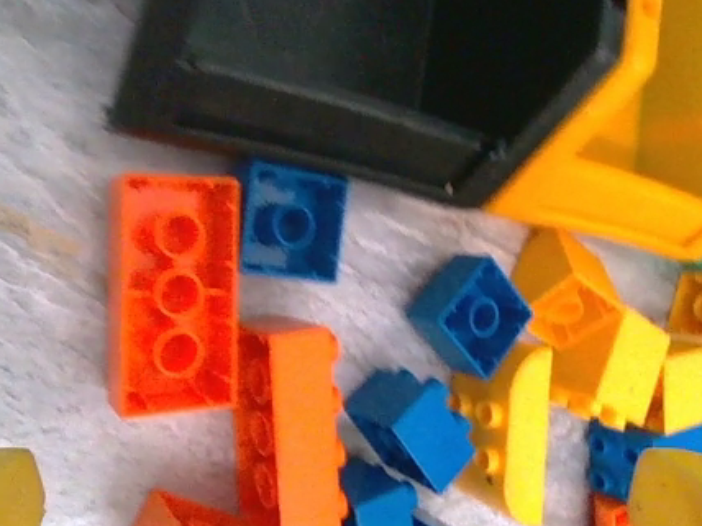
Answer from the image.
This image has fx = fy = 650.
[request] Is the gripper lined up with the orange brick located at (291, 451) to within 1.2 inches? Answer yes or no.
[reply] No.
[request] Is the gripper lined up with the blue lego located at (469, 312) to within 2 inches? Answer yes or no.
[reply] No.
[request] Is the gripper lined up with the small blue brick located at (294, 208) to within 1 inch? Answer yes or no.
[reply] Yes.
[request] how far ahead of the gripper tips is the orange brick located at (291, 451) along its axis
[reply] 2.7 inches.
